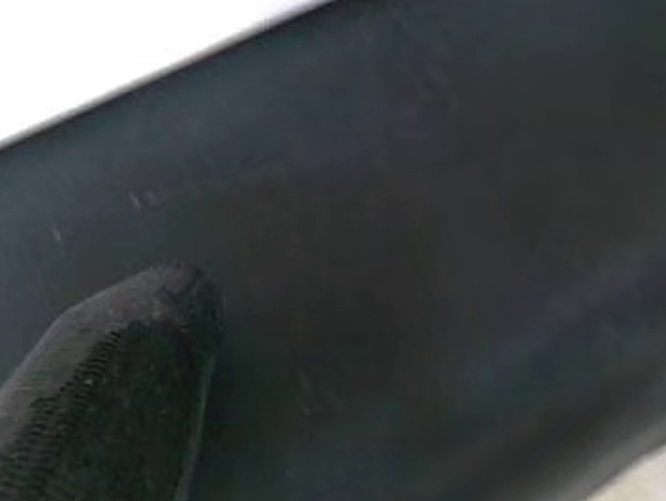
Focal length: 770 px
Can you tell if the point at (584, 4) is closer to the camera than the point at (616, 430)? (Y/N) N
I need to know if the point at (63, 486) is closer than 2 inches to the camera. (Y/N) N
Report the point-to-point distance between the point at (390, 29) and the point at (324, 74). Approximately 0.7 inches.
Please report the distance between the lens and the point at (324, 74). It's 5.5 inches away.
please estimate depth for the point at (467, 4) It's roughly 5.9 inches from the lens.
